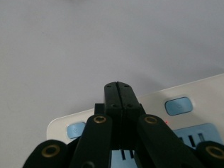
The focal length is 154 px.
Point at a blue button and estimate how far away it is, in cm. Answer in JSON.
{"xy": [178, 105], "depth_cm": 11.0}
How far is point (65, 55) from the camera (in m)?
0.20
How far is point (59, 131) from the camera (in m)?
0.14
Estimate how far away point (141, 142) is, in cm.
6.7
